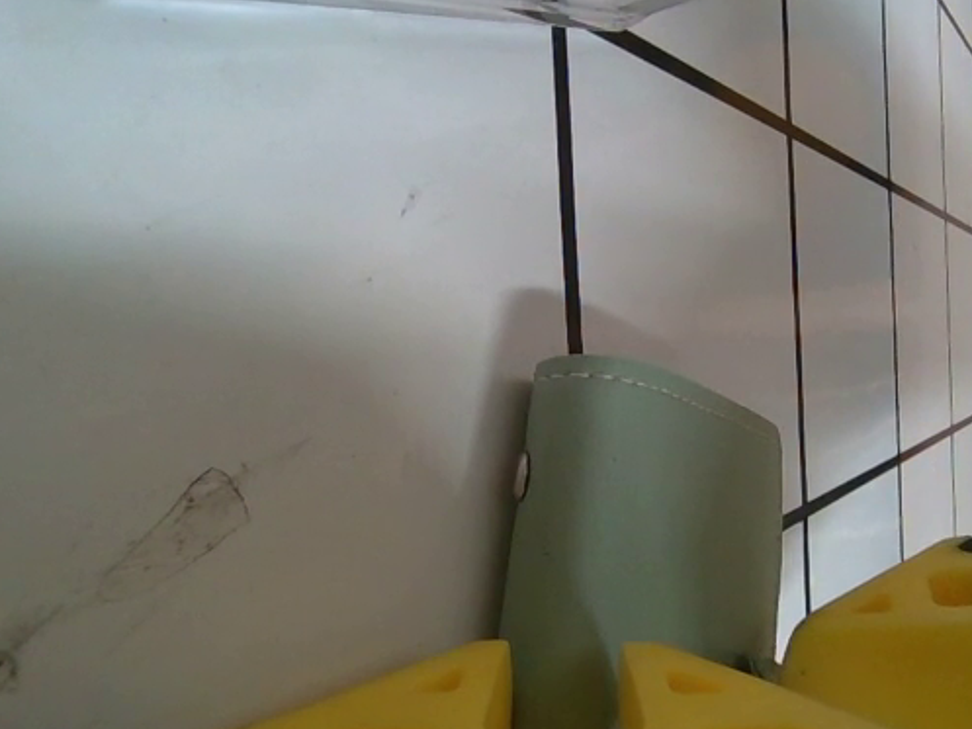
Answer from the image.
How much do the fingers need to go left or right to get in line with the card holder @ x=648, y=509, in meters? My estimate is 0.011 m to the right.
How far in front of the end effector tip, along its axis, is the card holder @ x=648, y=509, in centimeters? Something like 1.8 cm.
